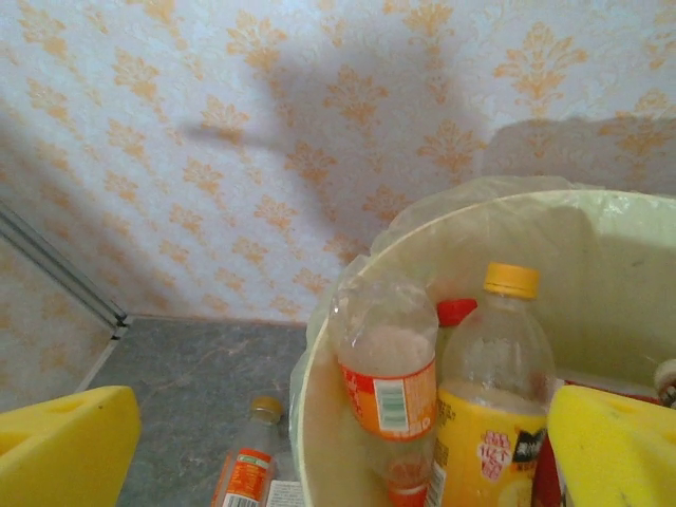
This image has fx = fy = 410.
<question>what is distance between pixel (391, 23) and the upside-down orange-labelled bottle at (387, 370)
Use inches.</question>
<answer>9.7in</answer>
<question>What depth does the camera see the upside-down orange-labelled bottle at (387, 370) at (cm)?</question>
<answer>22.2cm</answer>
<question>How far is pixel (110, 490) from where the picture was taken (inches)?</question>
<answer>3.3in</answer>
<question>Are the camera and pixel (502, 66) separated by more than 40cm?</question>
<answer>no</answer>
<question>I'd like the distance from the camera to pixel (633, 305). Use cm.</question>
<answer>29.0cm</answer>
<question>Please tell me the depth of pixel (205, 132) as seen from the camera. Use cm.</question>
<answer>43.2cm</answer>
